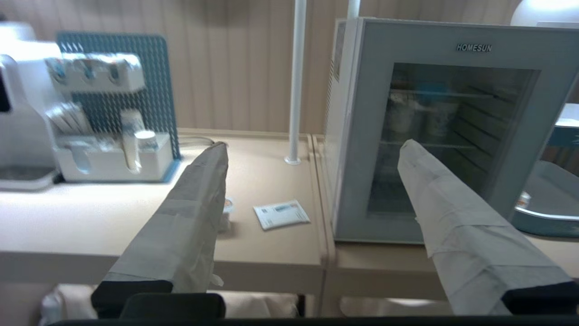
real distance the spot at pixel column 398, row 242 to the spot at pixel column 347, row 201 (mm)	171
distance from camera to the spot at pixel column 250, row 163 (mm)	1020
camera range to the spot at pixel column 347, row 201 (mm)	620
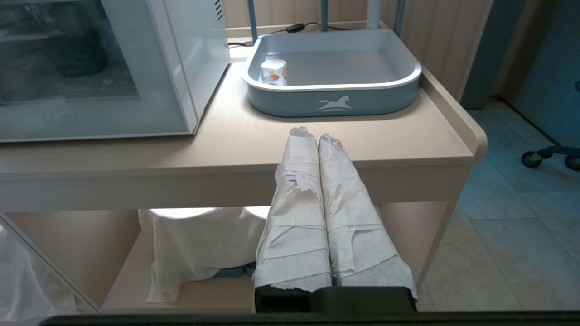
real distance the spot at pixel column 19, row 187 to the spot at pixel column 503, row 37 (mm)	2459
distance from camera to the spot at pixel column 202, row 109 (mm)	543
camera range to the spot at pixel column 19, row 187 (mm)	495
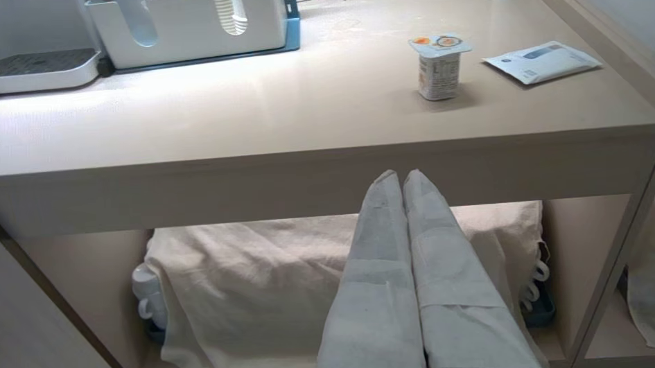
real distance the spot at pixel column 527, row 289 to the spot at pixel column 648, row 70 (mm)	442
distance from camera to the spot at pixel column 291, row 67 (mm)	699
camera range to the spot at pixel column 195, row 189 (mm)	550
